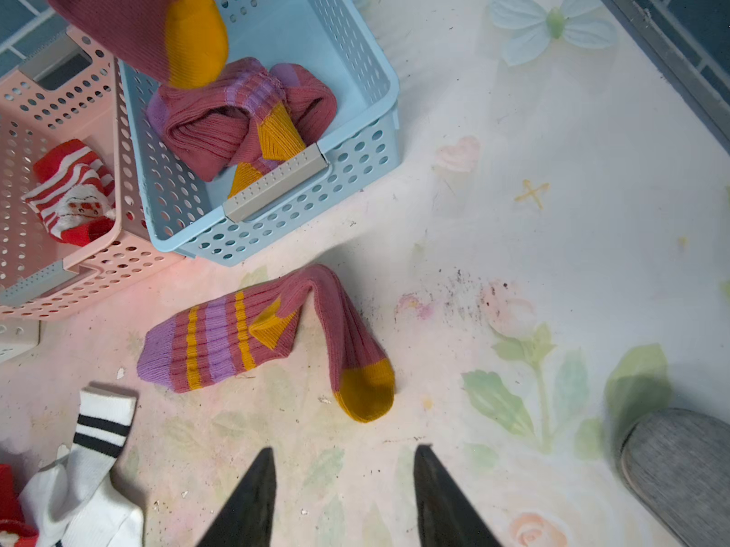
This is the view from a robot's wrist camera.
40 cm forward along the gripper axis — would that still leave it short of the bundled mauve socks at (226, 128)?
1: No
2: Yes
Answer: 1
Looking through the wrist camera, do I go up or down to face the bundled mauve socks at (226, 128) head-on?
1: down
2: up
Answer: 2
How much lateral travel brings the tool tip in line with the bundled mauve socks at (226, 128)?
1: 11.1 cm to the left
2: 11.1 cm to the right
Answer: 1
